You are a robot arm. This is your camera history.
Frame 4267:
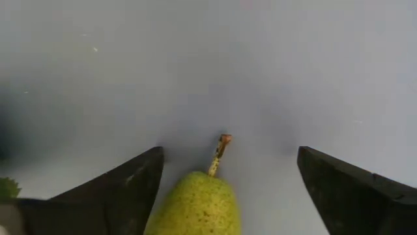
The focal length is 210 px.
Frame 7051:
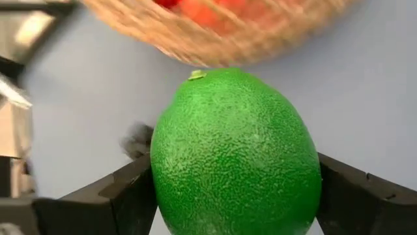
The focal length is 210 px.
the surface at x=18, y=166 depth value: 42 centimeters.
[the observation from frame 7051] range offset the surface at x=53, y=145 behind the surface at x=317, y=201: 32 centimeters.
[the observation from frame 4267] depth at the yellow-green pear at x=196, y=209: 10 centimeters.
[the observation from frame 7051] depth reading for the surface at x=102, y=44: 41 centimeters.
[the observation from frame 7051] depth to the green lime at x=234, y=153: 7 centimeters.
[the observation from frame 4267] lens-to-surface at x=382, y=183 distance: 7 centimeters.
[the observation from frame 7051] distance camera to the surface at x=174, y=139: 7 centimeters.
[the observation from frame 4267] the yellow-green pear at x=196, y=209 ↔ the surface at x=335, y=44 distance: 10 centimeters.
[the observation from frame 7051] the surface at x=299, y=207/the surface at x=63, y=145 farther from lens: The surface at x=63, y=145.
